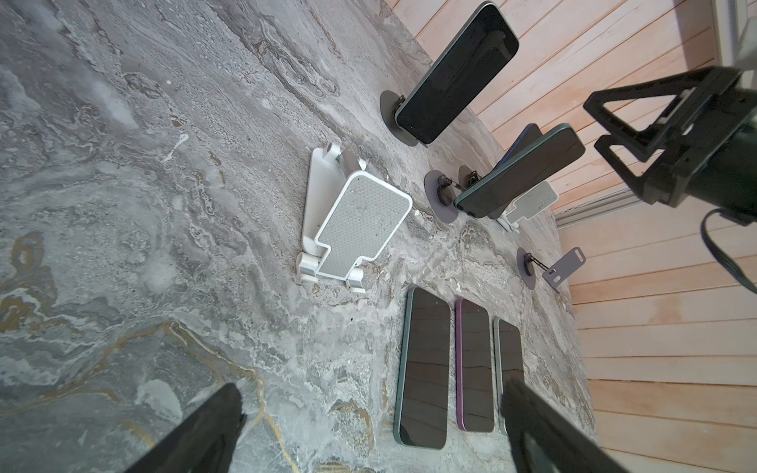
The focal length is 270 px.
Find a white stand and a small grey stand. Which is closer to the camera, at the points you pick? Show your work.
White stand: pixel (356, 209), depth ≈ 20.9 cm
Small grey stand: pixel (571, 261), depth ≈ 51.2 cm
Depths: 20.9 < 51.2
Closer to the camera: white stand
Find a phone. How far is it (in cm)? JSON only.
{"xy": [482, 48], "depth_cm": 29.6}
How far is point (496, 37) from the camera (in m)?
0.291
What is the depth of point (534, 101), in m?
0.609
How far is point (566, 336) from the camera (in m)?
0.621
